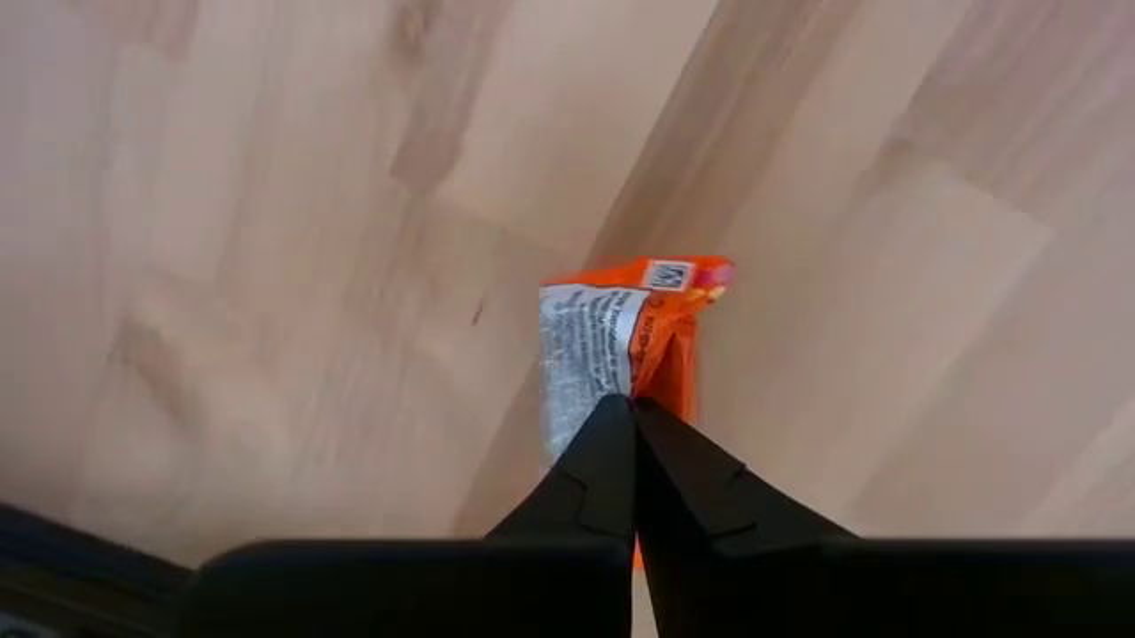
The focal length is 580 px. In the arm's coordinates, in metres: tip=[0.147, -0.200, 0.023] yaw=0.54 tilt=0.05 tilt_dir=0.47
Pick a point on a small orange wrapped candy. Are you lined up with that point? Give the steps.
Small orange wrapped candy: at (625, 334)
Spot straight below the gripper: (607, 353)
Error right in the image: about 0.000 m
Error up in the image: about 0.017 m
Image right, in the arm's axes = (cos(yaw), sin(yaw)) = (cos(0.54), sin(0.54)) = (0.858, 0.514)
Image up, in the arm's axes = (-sin(yaw), cos(yaw)) = (-0.514, 0.858)
Move = error right * image right + error up * image up = 0.000 * (0.858, 0.514) + 0.017 * (-0.514, 0.858) = (-0.009, 0.015) m
Goal = tip + move = (0.147, -0.200) + (-0.009, 0.015) = (0.138, -0.185) m
Distance to move = sqrt((-0.009)^2 + 0.015^2) = 0.017 m
Lined up (within 0.02 m)? 0.017 < 0.02, so yes
